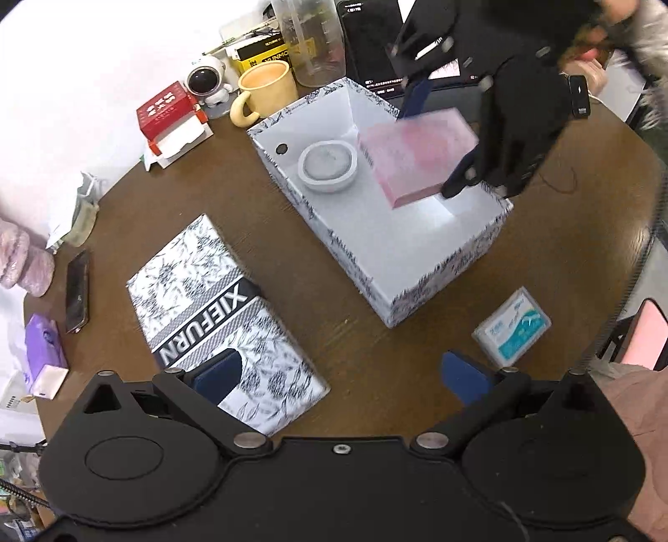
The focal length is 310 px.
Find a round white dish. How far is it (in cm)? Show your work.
Location: (328, 167)
Edge pixels: (297, 166), (358, 166)
Apparent size = 358 − 297 = 61 px
Real size ≈ 8.0 cm
Distance from the camera = focal length × real size ÷ apparent size = 310 × 8.0 ÷ 61 = 40.7 cm
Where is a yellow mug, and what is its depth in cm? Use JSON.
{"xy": [263, 92], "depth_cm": 43.5}
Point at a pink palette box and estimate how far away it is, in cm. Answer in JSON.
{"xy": [418, 156], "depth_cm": 21.5}
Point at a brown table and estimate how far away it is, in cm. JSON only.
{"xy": [376, 375], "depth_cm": 31.9}
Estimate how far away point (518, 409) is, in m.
0.078
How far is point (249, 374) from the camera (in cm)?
30.1
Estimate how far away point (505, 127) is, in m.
0.134
